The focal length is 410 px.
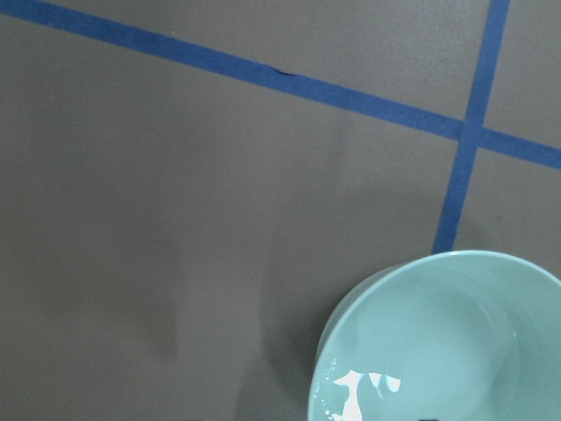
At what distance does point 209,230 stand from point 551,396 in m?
0.166

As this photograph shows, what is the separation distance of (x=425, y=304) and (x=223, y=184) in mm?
108

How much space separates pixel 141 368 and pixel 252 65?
146mm

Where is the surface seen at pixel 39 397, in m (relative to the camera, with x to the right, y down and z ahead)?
(-0.106, 0.082, 0.178)

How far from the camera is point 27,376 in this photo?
178mm

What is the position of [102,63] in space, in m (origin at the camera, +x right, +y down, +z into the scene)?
(-0.078, -0.065, 0.179)

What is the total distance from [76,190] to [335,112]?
0.121 metres

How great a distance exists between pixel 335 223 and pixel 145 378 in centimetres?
11.1

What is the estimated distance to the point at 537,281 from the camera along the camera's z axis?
0.155 metres

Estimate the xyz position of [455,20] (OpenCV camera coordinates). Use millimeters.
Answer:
(83, -91, 193)

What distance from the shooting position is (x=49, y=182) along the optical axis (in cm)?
17.8

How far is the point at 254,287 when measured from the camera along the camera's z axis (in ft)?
0.611

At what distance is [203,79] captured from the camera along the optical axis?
0.599 feet

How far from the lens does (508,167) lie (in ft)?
0.643

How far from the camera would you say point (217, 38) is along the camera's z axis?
0.600 ft

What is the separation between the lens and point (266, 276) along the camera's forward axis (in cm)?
18.7

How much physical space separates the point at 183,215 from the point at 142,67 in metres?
0.068

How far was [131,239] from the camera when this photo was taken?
0.594ft
